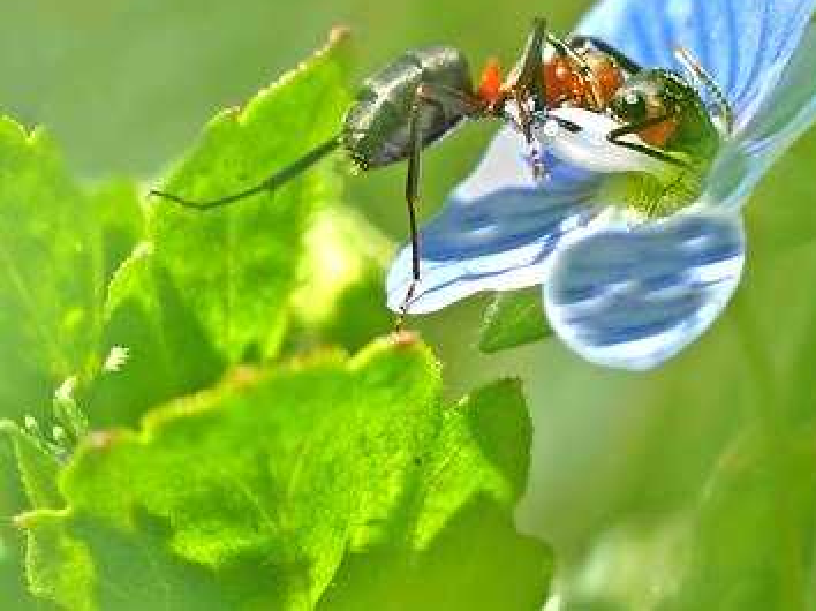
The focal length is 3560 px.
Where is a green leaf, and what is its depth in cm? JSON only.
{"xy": [224, 247], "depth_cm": 6.1}
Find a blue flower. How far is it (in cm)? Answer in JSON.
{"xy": [683, 247], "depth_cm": 6.1}
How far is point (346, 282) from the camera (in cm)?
6.4
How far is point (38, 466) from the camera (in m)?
0.057
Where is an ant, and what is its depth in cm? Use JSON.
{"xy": [515, 97], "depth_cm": 6.9}
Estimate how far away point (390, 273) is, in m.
0.066
